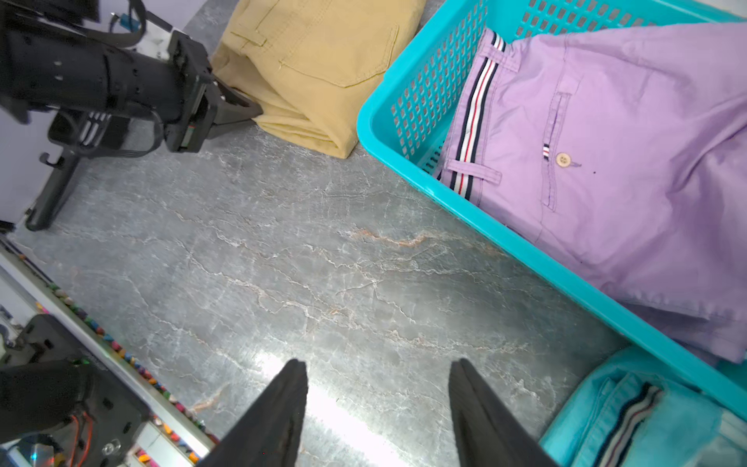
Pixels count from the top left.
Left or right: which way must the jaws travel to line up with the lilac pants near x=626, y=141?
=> Right.
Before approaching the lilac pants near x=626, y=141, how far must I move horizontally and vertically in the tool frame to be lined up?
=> Right 234 millimeters, up 48 millimeters.
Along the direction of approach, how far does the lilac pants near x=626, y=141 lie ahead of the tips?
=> About 195 millimeters.
